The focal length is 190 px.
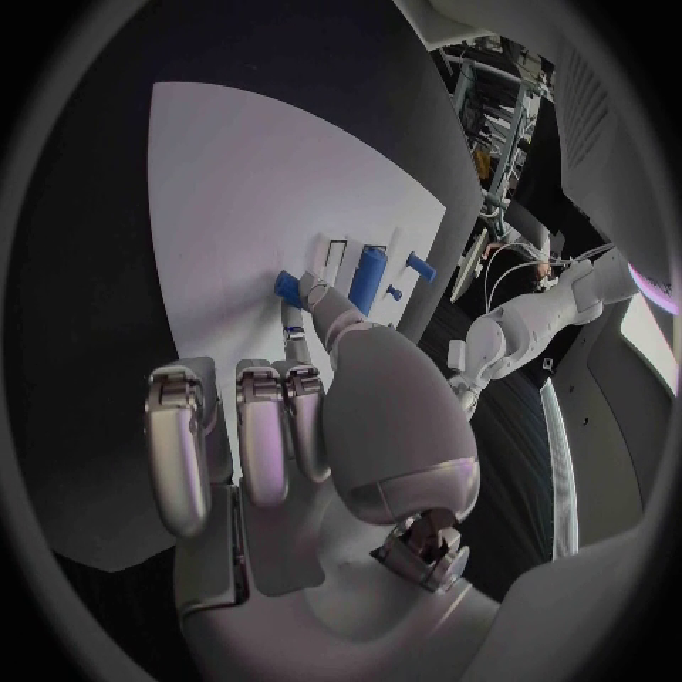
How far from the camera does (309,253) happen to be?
14.6cm

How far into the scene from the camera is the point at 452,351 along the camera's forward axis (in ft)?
1.154

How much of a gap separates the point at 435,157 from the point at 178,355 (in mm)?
331

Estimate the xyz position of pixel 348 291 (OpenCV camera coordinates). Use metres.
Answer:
(0.012, -0.038, 0.186)

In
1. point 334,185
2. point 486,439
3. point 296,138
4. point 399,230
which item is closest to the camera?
point 296,138

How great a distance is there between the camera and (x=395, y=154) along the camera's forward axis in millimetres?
148

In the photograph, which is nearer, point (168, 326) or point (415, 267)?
point (168, 326)

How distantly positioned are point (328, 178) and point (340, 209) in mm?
25

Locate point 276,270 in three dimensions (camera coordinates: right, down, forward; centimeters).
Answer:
(-4.4, -4.1, 13.3)

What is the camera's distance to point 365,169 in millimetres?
137

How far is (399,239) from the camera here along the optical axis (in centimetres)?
22.5

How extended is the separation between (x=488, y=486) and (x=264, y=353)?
4.530 feet

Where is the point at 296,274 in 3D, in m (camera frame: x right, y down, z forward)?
(-0.032, -0.042, 0.148)

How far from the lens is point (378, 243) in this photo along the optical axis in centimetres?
20.0

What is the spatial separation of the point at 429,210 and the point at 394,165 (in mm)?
128

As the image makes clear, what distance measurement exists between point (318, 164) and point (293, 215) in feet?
0.113

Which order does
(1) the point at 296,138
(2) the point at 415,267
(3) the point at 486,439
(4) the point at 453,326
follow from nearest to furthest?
(1) the point at 296,138
(2) the point at 415,267
(3) the point at 486,439
(4) the point at 453,326

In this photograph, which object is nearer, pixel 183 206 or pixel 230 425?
pixel 183 206

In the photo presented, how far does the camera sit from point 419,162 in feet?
0.583

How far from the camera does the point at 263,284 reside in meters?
0.131

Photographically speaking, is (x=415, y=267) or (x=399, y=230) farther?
(x=415, y=267)

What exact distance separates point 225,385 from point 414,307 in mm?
441

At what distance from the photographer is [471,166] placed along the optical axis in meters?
0.285
